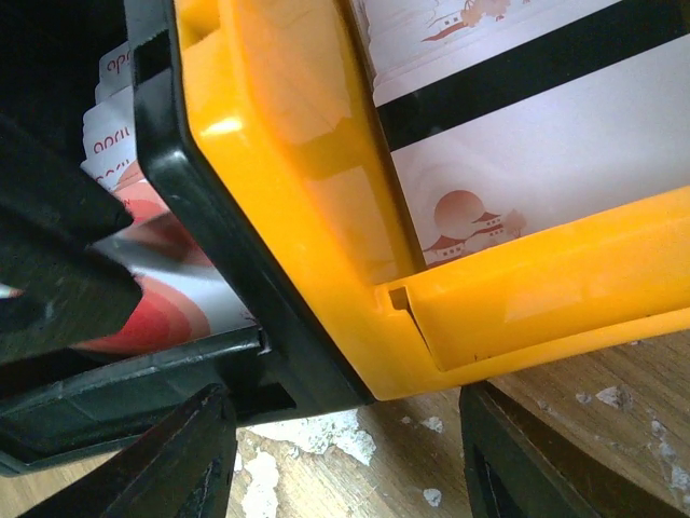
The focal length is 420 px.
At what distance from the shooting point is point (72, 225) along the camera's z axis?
96mm

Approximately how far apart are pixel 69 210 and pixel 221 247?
0.052 m

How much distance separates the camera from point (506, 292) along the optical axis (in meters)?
0.071

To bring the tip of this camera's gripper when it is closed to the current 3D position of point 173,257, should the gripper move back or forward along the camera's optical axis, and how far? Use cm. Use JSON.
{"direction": "forward", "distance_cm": 3.7}

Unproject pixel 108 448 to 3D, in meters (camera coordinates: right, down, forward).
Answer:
(-0.065, 0.051, 0.114)

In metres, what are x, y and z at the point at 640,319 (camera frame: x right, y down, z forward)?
(0.050, 0.010, 0.071)

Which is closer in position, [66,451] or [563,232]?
[563,232]

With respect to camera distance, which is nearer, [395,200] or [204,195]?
[204,195]

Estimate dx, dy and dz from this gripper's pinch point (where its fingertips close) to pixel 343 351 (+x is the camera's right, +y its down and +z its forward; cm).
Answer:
(-0.1, -1.6, -1.7)

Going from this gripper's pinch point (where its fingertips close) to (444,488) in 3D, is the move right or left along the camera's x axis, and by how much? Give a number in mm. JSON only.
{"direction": "right", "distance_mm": 25}

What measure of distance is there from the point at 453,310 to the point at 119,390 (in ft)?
0.263

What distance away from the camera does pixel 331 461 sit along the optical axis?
0.121 m

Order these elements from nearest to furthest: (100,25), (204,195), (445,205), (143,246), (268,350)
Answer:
(204,195) → (268,350) → (445,205) → (143,246) → (100,25)

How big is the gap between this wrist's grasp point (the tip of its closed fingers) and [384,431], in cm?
2.7

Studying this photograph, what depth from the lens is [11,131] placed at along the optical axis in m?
0.080

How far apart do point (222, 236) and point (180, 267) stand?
75 millimetres

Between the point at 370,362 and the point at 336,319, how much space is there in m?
0.012

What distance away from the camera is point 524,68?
10.1cm

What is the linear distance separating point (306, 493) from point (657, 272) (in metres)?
0.105

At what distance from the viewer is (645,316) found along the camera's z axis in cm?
7.0

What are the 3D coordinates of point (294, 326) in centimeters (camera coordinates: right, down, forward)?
(-0.9, 1.2, 7.6)

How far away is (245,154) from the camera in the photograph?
5.5cm

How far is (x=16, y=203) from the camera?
87mm

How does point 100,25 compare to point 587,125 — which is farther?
point 100,25

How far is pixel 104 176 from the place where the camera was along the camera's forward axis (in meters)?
0.160

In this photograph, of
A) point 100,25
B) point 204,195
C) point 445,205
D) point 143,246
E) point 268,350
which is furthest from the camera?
point 100,25
